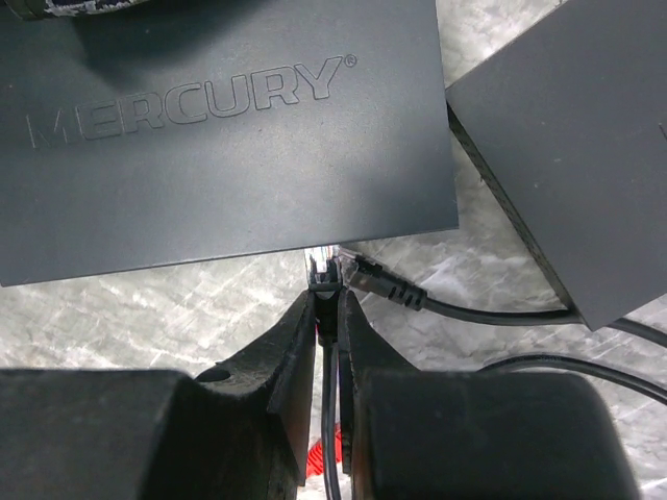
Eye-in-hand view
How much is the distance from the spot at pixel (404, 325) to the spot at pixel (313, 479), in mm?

I get 86 millimetres.

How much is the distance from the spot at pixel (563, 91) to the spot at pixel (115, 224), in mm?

I get 143 millimetres.

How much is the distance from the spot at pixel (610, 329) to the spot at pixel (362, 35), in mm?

I get 152 millimetres.

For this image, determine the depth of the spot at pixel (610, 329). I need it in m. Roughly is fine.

It's roughly 0.17 metres from the lens.

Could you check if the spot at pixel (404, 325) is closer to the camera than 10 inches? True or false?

true

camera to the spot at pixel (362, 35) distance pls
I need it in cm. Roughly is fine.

That's 11 centimetres.

